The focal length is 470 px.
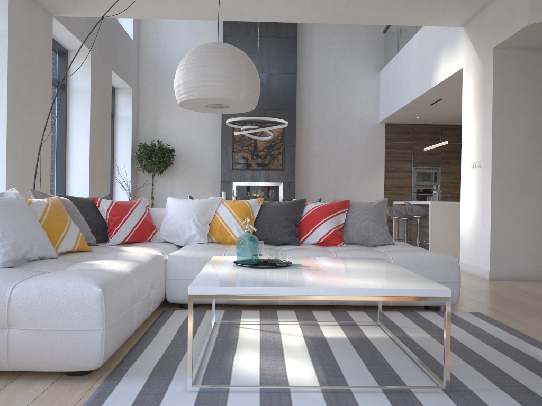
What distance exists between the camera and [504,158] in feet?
16.6

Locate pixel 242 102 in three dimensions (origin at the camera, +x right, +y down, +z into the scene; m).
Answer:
(-0.19, -0.67, 3.15)

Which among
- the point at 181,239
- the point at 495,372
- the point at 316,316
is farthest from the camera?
the point at 181,239

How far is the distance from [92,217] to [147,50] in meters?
6.72

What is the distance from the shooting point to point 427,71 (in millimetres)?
6985

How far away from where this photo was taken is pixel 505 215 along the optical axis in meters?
5.05

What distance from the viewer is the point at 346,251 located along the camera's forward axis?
11.7 feet

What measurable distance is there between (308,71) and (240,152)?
7.41ft

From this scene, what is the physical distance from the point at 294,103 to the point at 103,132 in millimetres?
3797

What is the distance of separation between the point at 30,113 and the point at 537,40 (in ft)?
17.8

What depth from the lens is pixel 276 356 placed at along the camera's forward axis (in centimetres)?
238

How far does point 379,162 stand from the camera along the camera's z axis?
9.84 m

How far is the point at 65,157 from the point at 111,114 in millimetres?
2491

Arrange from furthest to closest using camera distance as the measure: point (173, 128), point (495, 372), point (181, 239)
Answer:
point (173, 128) > point (181, 239) > point (495, 372)

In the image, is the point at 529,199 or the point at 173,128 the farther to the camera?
the point at 173,128

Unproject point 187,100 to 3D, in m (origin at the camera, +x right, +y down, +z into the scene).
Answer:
(-0.55, -0.68, 3.11)

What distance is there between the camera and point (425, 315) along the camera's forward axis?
3.31 meters

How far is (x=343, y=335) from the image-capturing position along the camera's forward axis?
9.14 ft

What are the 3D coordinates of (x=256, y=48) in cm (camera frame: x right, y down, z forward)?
(-28, -310, 944)

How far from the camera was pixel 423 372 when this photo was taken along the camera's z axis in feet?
7.16

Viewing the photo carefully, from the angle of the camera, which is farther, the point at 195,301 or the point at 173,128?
the point at 173,128

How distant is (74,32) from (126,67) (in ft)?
8.16

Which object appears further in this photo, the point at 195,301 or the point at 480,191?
the point at 480,191
